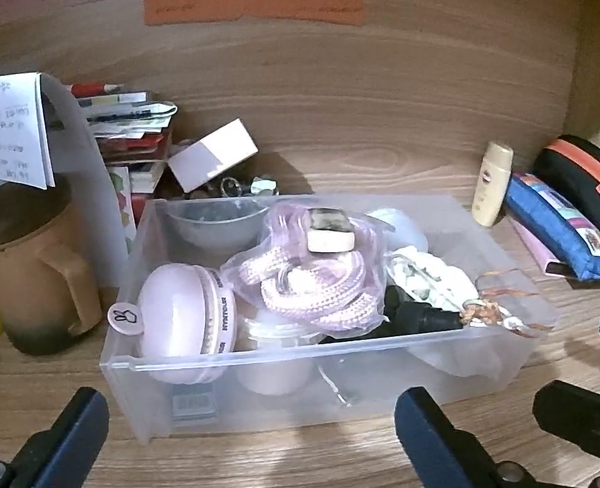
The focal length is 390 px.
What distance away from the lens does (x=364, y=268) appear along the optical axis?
0.194 m

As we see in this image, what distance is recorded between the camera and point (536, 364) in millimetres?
259

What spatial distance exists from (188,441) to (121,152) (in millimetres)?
207

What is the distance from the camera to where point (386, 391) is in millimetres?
202

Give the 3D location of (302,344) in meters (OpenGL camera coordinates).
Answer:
(0.002, -0.049, -0.184)

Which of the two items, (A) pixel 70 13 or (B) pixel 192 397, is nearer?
(B) pixel 192 397

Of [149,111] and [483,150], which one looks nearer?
[149,111]

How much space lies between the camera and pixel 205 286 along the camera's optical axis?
17.7 cm

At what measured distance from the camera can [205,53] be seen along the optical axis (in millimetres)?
325

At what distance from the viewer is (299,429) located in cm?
20.9

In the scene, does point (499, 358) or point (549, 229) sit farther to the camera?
point (549, 229)

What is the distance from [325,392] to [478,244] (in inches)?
6.75

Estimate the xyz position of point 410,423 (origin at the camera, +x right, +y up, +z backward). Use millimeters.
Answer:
(32, -49, -97)

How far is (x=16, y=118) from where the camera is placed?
0.157m

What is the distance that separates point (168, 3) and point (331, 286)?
29.9 centimetres

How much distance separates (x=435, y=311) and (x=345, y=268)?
58mm

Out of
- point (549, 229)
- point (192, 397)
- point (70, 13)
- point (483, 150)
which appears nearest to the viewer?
point (192, 397)

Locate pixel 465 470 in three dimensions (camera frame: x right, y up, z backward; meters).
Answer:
(0.037, -0.047, -0.067)

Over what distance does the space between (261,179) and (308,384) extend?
21.7 cm

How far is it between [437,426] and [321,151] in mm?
350

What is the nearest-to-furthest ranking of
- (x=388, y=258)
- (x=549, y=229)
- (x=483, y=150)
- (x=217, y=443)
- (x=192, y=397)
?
(x=192, y=397)
(x=217, y=443)
(x=388, y=258)
(x=549, y=229)
(x=483, y=150)

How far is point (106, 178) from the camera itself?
253 millimetres

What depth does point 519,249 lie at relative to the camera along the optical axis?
404mm
